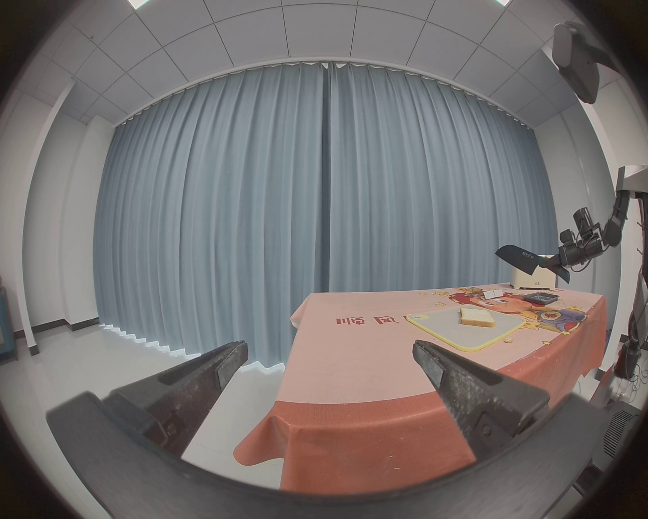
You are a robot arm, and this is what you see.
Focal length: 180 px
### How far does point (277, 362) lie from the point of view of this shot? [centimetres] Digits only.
121

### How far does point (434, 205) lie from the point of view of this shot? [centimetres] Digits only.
119

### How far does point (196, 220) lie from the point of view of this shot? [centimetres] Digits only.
118

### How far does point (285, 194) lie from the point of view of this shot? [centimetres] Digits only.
118

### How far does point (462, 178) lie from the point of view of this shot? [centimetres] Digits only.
121

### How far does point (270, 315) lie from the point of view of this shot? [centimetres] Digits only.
121

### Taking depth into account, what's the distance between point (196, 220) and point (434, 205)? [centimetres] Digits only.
185

